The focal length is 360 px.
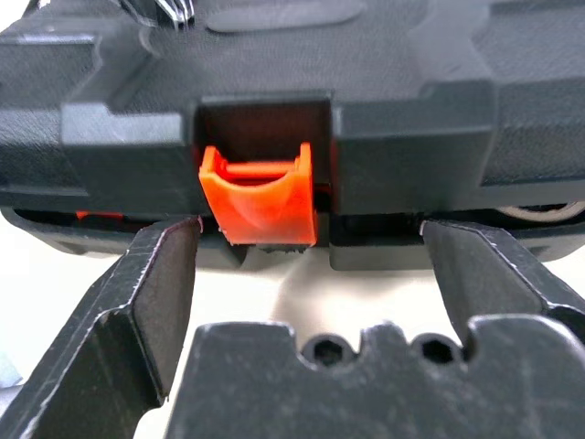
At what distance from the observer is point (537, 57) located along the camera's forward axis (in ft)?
0.298

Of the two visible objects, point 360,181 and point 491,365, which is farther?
point 360,181

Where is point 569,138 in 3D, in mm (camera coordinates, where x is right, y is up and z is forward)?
(69, 20, 87)

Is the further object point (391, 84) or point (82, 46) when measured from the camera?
point (82, 46)

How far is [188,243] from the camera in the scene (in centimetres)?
9.2

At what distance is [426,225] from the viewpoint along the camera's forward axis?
101 mm

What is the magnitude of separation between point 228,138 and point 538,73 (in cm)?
7.8

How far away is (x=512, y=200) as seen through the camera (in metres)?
0.098

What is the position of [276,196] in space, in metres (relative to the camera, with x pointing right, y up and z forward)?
(-0.003, 0.006, 0.088)

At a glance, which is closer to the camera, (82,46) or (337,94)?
(337,94)

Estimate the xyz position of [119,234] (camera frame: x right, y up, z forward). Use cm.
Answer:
(-6.1, -0.6, 13.1)

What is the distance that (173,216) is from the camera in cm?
10.8

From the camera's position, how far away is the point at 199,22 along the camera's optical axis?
0.127 meters

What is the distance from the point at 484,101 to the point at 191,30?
97 millimetres

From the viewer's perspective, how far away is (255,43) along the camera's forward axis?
110mm

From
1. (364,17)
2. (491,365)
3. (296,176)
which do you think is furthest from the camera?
(364,17)

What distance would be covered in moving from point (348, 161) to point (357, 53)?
3.5 centimetres

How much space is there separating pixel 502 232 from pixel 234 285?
0.095 metres

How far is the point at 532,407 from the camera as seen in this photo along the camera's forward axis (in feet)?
0.133

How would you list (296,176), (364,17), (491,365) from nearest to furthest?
(491,365) < (296,176) < (364,17)

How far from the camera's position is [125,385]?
0.197 ft
